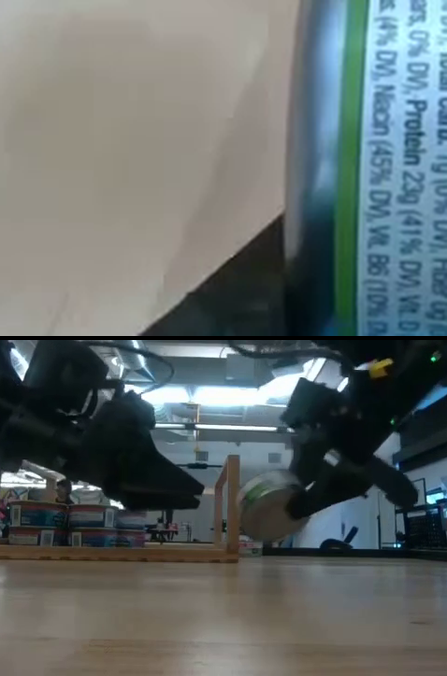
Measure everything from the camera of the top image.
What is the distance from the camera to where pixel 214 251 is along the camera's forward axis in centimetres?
16.8

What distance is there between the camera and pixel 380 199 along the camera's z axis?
7.7 cm

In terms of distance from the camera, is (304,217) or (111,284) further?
(111,284)

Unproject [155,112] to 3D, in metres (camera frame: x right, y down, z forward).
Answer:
(-0.014, -0.012, 0.161)

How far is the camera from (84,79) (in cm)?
15.3

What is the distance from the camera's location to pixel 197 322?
0.230ft

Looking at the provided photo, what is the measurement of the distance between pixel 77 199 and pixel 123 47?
3.4 cm

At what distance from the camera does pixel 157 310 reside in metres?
0.16

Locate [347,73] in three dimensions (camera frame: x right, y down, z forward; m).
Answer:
(0.014, -0.011, 0.079)

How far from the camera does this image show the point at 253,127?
17.2 cm

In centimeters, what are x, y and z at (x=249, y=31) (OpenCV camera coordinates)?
(0.7, -3.3, 17.1)

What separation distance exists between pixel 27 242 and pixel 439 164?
0.10 metres

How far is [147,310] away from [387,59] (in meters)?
0.10

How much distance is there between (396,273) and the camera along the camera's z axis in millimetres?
77

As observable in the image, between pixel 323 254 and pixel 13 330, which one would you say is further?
pixel 13 330

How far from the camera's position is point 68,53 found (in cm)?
15.1

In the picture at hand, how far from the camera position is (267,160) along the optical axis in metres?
0.17

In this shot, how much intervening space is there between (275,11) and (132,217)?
61mm

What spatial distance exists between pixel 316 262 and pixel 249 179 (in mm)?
92

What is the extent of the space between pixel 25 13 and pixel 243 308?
9.6 centimetres

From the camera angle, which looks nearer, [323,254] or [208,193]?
[323,254]
